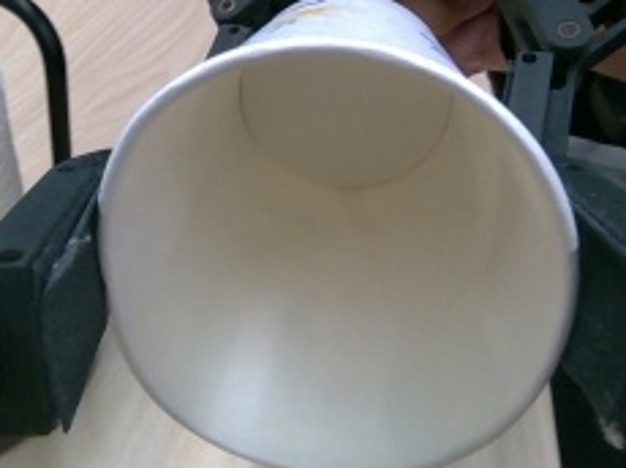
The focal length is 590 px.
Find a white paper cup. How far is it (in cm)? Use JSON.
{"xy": [338, 232], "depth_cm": 13.5}
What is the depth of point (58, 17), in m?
0.46
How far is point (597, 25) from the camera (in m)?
0.14
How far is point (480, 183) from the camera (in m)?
0.10
